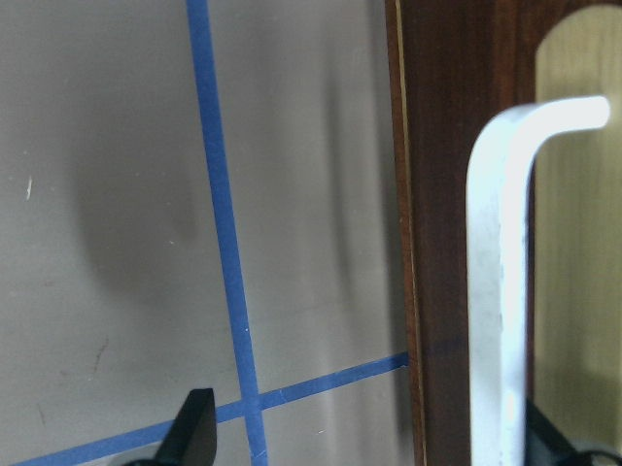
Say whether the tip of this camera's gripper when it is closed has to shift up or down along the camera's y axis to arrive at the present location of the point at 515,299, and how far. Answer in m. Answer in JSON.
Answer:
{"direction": "up", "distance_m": 0.039}

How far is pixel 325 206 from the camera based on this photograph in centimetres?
25.4

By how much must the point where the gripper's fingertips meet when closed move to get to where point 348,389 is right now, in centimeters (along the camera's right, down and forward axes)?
(0.9, 3.8, 11.8)

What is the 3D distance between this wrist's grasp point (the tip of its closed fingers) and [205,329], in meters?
0.105

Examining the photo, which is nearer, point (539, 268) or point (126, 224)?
point (539, 268)

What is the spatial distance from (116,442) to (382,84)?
0.783 feet

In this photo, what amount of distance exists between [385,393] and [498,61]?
0.205m

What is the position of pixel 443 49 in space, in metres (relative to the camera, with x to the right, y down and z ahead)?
(0.061, -0.087, 0.212)

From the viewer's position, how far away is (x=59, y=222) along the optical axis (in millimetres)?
205

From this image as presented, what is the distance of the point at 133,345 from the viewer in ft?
0.741

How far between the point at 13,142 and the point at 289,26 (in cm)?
14.0

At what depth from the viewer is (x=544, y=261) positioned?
5.86 inches

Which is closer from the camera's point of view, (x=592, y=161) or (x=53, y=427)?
(x=592, y=161)

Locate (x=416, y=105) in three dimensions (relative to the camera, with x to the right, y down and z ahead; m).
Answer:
(0.054, -0.068, 0.238)

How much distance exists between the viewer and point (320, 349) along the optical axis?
266 mm

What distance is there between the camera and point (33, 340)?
208 millimetres

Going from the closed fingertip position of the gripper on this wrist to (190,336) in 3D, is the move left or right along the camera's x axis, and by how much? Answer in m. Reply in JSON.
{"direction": "left", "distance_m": 0.077}

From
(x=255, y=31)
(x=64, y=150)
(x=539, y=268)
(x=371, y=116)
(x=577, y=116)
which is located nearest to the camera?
(x=577, y=116)

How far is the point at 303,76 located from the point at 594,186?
0.155 metres

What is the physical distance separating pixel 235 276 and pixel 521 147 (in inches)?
6.21

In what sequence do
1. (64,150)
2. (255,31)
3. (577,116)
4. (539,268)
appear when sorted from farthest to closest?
(255,31) → (64,150) → (539,268) → (577,116)

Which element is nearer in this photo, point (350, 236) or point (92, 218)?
point (92, 218)

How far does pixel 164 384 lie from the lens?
0.235m

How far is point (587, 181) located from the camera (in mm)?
132

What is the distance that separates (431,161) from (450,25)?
0.211 ft

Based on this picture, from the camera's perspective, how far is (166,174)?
0.220m

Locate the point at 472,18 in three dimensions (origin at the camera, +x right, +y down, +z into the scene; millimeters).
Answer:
(68, -92, 192)
